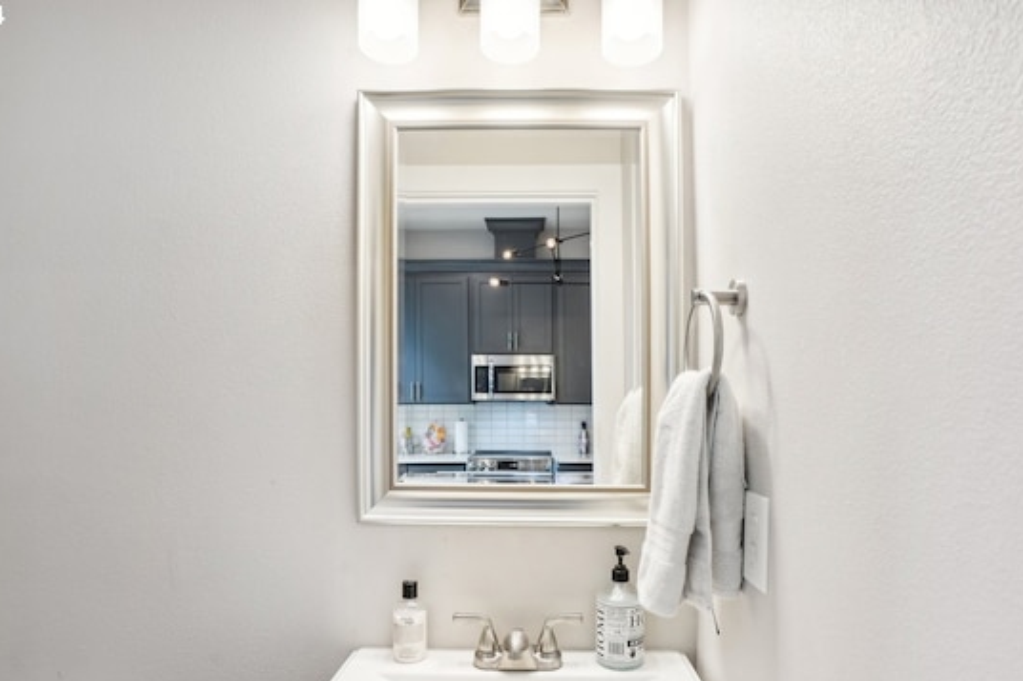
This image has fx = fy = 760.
Q: The white hand towel seen at (693, 498) closer than 2 m to the lens?
A: Yes.
Q: how far is the soap bottle pump seen at (621, 620) from point (344, 229) in real life
(Unit: m)
A: Approx. 0.81 m.
Q: Range to the framed mirror seen at (514, 302) in m?
A: Approx. 1.33 m.
Q: Depth of the soap bottle pump seen at (621, 620) minus depth of the chrome towel ring seen at (714, 304) in m?
A: Approx. 0.20 m.
Q: depth of the white mirror frame seen at (382, 292)
(Unit: m)
A: Approx. 1.32 m.
Q: distance from camera to point (533, 365) in m?
A: Approx. 1.32 m.
Q: What depth would a depth sensor at the camera report for point (165, 376) in m?
A: Approx. 1.33 m.
Q: distance from camera to point (521, 472) in m?
A: Approx. 1.33 m.
